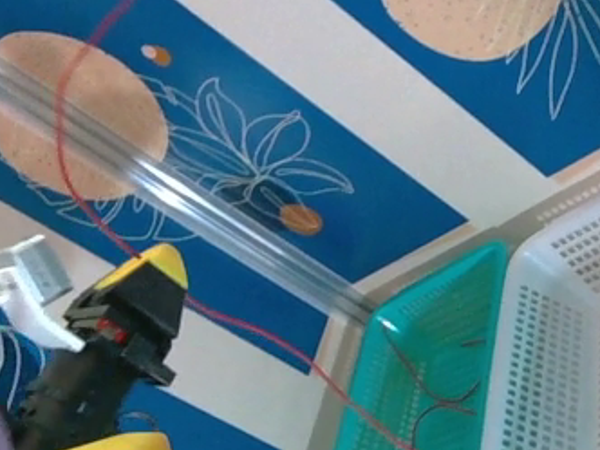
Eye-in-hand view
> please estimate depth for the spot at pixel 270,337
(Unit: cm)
97.9
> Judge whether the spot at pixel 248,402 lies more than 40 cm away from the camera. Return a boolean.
true
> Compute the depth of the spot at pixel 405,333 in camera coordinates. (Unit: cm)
96.3
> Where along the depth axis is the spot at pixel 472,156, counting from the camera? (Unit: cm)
76.1
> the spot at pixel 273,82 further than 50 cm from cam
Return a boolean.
true
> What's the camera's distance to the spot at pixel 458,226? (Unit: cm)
86.0
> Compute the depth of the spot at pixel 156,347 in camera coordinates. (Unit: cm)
49.7
